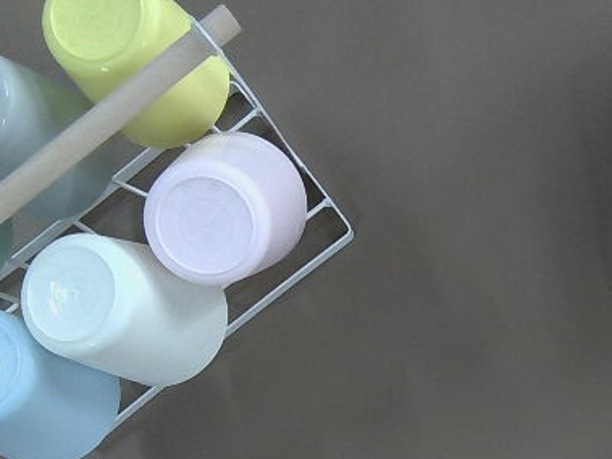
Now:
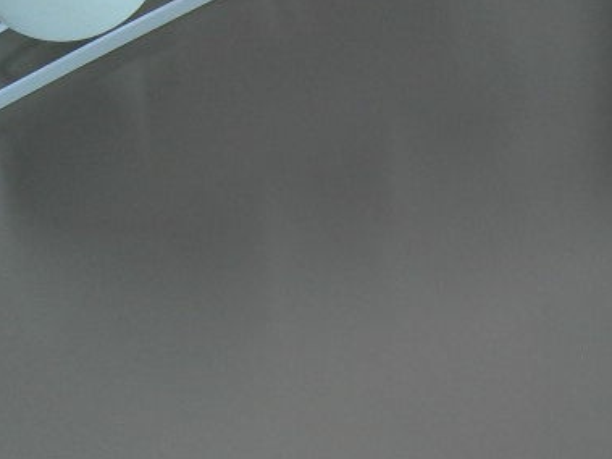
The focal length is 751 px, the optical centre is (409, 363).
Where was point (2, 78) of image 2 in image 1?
[138, 392]
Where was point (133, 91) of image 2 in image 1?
[223, 380]
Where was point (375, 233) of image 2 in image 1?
[411, 447]
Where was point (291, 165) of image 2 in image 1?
[341, 409]
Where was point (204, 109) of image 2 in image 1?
[273, 382]
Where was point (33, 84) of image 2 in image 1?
[156, 391]
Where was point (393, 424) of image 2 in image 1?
out of view
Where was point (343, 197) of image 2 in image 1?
[382, 425]
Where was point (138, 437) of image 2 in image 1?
out of view
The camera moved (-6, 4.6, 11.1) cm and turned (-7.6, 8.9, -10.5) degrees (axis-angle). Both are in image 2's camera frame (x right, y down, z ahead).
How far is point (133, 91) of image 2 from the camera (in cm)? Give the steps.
In image 1: (223, 380)
Lens distortion: small
With the camera's turn undone = (223, 380) rotated by (7.6, -8.9, 10.5) degrees = (101, 231)
Parallax in y = 231 − 91 = 140 px
Pixels from centre = 231 − 363 = -132 px
Depth = (focal length × move down − pixels from centre × move ahead) / parallax = (751 × 4.6 − (-132) × 11.1) / 140 = (3454.6 − (-1465.2)) / 140 = 4919.8 / 140 = 35.1 cm
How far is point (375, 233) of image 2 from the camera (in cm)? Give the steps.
In image 1: (411, 447)
Lens distortion: small
With the camera's turn undone = (411, 447) rotated by (7.6, -8.9, 10.5) degrees = (288, 336)
Parallax in y = 336 − 233 = 103 px
Pixels from centre = 336 − 363 = -27 px
Depth = (focal length × move down − pixels from centre × move ahead) / parallax = (751 × 4.6 − (-27) × 11.1) / 103 = (3454.6 − (-299.7)) / 103 = 3754.3 / 103 = 36.4 cm
